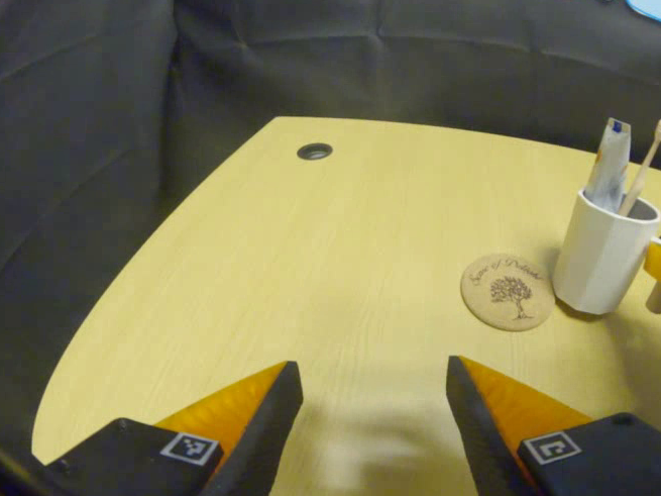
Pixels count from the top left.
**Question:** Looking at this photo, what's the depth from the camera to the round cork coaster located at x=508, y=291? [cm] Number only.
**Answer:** 29.0

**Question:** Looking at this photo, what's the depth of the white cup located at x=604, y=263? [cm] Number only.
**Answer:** 20.7

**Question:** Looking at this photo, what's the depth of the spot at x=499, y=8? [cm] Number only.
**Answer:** 39.1

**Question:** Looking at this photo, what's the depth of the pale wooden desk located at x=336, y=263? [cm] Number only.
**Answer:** 34.6

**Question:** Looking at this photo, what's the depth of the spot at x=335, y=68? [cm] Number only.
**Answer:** 61.8

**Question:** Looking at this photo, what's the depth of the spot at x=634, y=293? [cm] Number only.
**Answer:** 25.1

